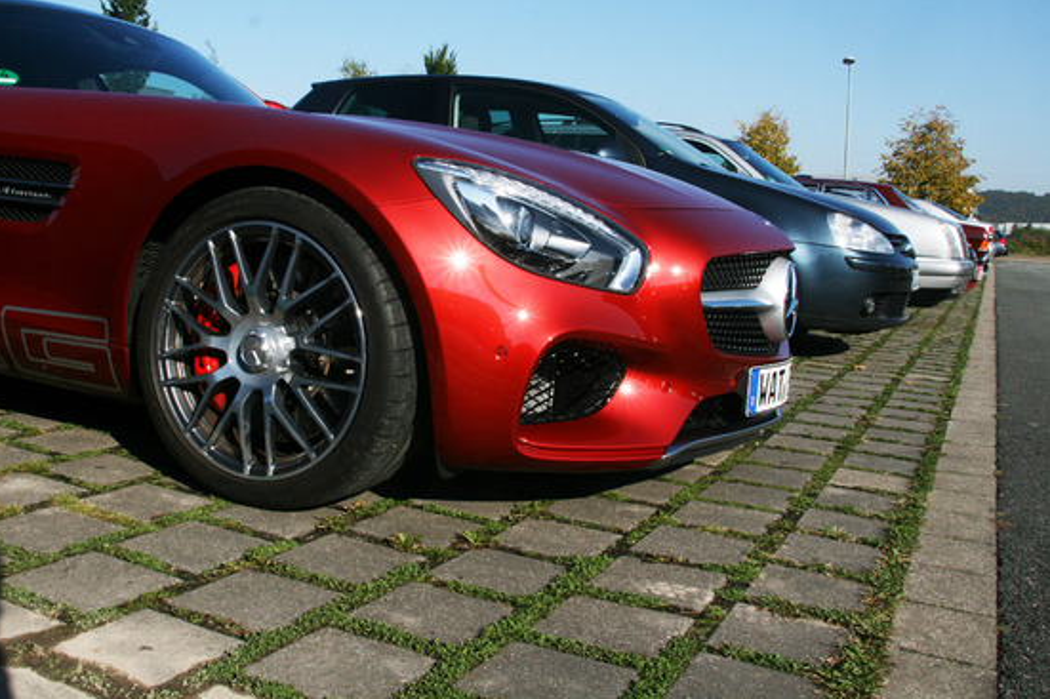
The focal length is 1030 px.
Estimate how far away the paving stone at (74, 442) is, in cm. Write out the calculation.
Edges: (19, 440), (117, 443)
Real size ≈ 31.8 cm
Size in pixels = √((117 − 19)² + (443 − 440)²) = 98 px
Distance from the camera = focal length × real size / size in pixels = 1030 × 31.8 / 98 = 334.2 cm
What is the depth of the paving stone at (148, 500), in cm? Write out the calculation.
Edges: (85, 501), (212, 501)
Real size ≈ 34.1 cm
Size in pixels = 212 − 85 = 127 px
Distance from the camera = focal length × real size / size in pixels = 1030 × 34.1 / 127 = 276.6 cm
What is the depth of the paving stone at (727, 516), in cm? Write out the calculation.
Edges: (678, 510), (770, 524)
Real size ≈ 26.7 cm
Size in pixels = √((770 − 678)² + (524 − 510)²) = 93 px
Distance from the camera = focal length × real size / size in pixels = 1030 × 26.7 / 93 = 295.7 cm
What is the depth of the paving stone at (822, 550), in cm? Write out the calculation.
Edges: (782, 545), (877, 562)
Real size ≈ 25.2 cm
Size in pixels = √((877 − 782)² + (562 − 545)²) = 97 px
Distance from the camera = focal length × real size / size in pixels = 1030 × 25.2 / 97 = 267.6 cm
